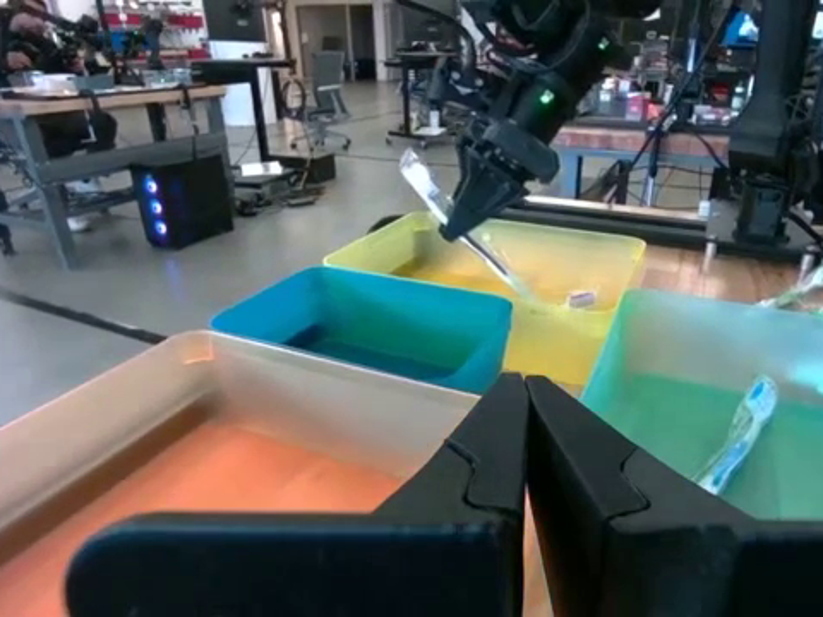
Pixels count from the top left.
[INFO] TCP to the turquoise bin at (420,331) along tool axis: 334 mm
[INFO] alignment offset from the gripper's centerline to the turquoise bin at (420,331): 54 mm left / 117 mm down
